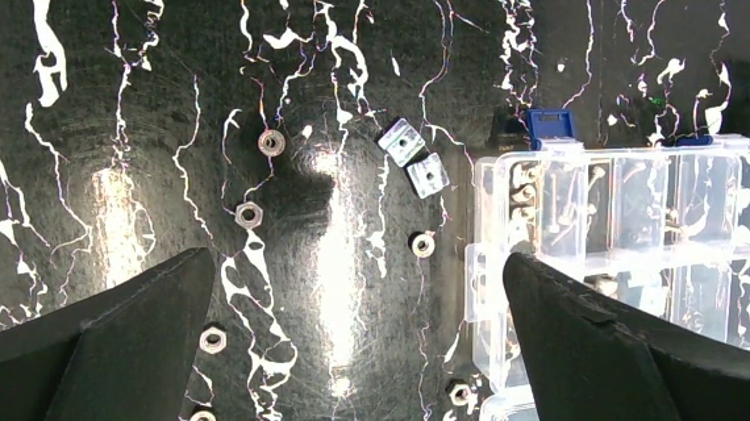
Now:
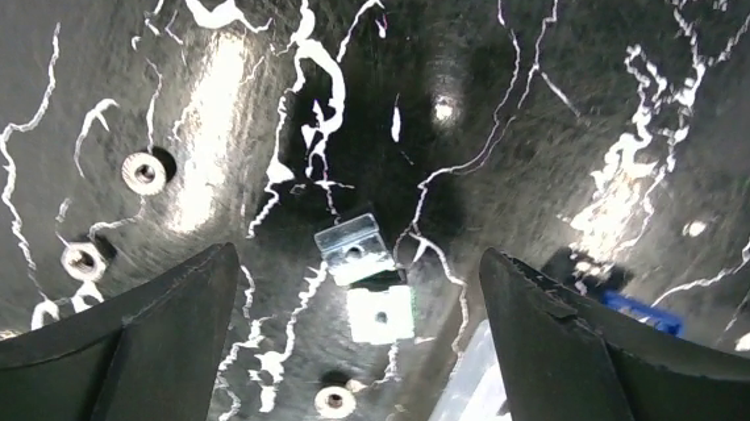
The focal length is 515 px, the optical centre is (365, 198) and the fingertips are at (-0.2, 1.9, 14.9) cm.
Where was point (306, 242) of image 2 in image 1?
[372, 152]
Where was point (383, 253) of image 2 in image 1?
[417, 137]
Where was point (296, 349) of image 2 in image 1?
[388, 224]
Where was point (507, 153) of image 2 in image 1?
[455, 61]
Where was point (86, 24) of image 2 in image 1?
[211, 69]
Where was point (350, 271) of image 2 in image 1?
[404, 155]
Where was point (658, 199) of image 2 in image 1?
[536, 58]
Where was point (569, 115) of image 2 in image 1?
[476, 30]
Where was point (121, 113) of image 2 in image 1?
[244, 114]
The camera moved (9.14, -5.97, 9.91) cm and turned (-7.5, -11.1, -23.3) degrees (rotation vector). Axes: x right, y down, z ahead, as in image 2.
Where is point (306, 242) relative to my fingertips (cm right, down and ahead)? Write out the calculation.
In image 1: (372, 152)
Lens distortion: small
With the camera's turn undone = (372, 152) rotated by (7.5, 11.1, 23.3) degrees = (504, 110)
Shift in x = 504 − 306 = 198 px
Pixels from centre = 504 − 365 = 139 px
Depth = (focal length × move right − pixels from centre × move ahead) / shift = (515 × 9.14 − 139 × 9.91) / 198 = (4707.1 − 1377.49) / 198 = 3329.61 / 198 = 16.8 cm
Right of the camera = (x − centre x) × depth / focal length = (306 − 365) × 16.8 / 515 = -1.9 cm
Down from the camera = (y − centre y) × depth / focal length = (242 − 198) × 16.8 / 515 = 1.4 cm
Offset = (right, down, depth) − fingertips = (-1.9, 1.4, 16.8) − (-0.2, 1.9, 14.9) = (-1.7, -0.5, 1.9) cm
If I closed now, would that point be between the fingertips? no
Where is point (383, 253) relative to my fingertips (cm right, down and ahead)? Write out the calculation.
In image 1: (417, 137)
Lens distortion: small
With the camera's turn undone = (417, 137) rotated by (7.5, 11.1, 23.3) degrees = (557, 113)
Shift in x = 557 − 383 = 174 px
Pixels from centre = 557 − 365 = 192 px
Depth = (focal length × move right − pixels from centre × move ahead) / shift = (515 × 9.14 − 192 × 9.91) / 174 = (4707.1 − 1902.72) / 174 = 2804.38 / 174 = 16.1 cm
Right of the camera = (x − centre x) × depth / focal length = (383 − 365) × 16.1 / 515 = 0.6 cm
Down from the camera = (y − centre y) × depth / focal length = (253 − 198) × 16.1 / 515 = 1.7 cm
Offset = (right, down, depth) − fingertips = (0.6, 1.7, 16.1) − (-0.2, 1.9, 14.9) = (0.8, -0.2, 1.2) cm
If I closed now, would that point be between the fingertips? maybe
